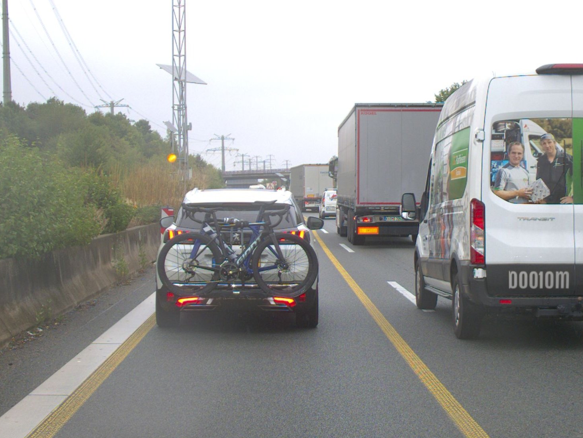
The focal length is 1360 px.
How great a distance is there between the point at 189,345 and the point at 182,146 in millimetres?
37992

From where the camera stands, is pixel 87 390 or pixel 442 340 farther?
pixel 442 340

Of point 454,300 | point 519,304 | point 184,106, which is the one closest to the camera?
point 519,304

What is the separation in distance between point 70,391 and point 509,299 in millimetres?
4360

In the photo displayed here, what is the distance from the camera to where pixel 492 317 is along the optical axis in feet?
44.1

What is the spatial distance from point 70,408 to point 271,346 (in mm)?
4286

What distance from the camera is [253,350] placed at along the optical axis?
13.6 metres

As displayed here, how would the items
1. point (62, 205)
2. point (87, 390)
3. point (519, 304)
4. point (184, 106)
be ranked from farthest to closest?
point (184, 106) > point (62, 205) > point (519, 304) > point (87, 390)

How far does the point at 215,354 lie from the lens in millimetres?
13146

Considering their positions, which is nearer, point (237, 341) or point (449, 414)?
point (449, 414)

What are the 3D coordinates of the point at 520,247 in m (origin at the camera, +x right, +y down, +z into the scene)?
(2.14, 0.27, 12.78)

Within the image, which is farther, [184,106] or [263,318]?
[184,106]

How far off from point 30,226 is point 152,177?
22021 mm

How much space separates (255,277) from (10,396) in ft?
13.8

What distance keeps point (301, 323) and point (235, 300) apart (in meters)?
0.70

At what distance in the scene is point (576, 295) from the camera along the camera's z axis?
1277cm

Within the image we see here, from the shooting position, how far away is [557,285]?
1274 cm

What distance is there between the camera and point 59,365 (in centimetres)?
1208

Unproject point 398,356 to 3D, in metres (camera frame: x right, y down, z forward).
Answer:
(1.00, 1.28, 12.80)

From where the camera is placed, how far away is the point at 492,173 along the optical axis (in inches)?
507

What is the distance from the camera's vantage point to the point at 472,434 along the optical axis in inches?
345

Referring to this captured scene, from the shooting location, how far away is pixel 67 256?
17213 mm

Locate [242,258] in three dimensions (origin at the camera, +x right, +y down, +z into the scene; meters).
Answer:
(-0.50, 0.40, 14.07)
